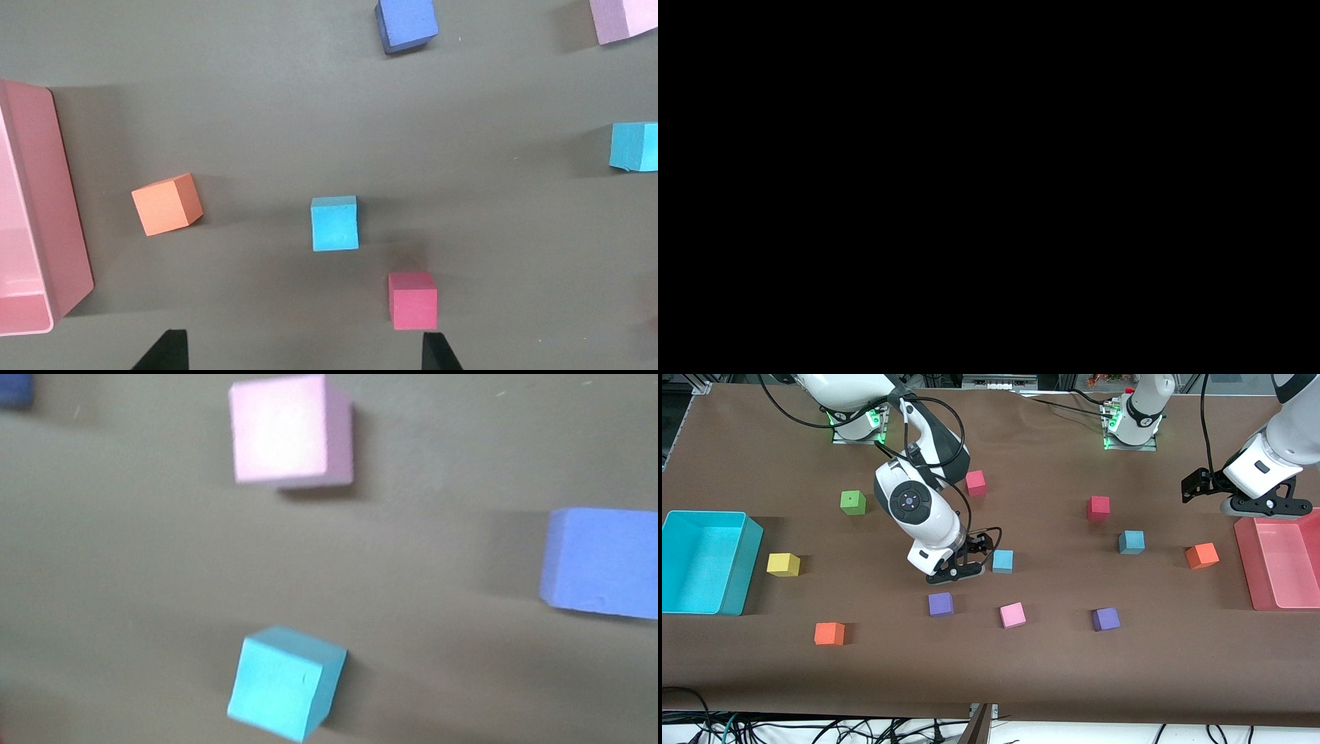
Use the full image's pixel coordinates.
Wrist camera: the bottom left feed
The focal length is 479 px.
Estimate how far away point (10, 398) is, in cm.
39.9
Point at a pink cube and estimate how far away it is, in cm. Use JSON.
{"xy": [291, 431], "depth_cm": 30.2}
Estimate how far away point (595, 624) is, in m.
0.339
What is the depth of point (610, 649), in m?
0.340
